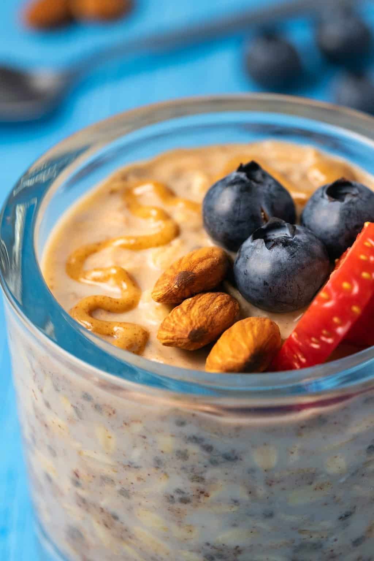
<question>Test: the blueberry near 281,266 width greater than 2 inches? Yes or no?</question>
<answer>No.</answer>
